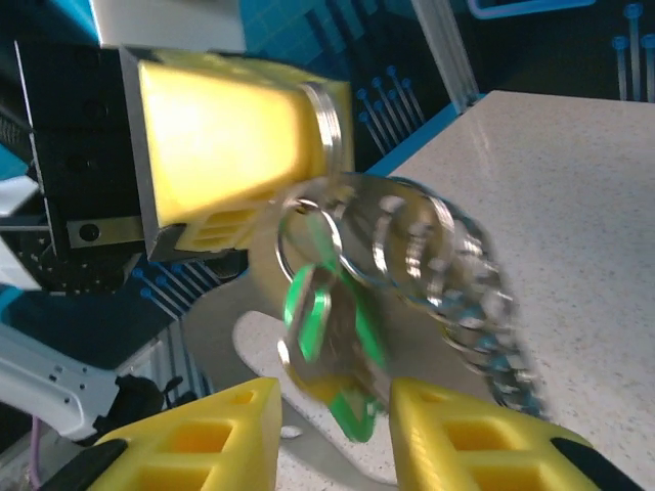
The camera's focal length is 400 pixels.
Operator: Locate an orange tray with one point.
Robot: No orange tray in view, so I can't say.
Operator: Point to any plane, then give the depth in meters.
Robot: I can't find the plane in this picture.
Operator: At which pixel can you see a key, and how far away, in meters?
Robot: (312,312), 0.077 m
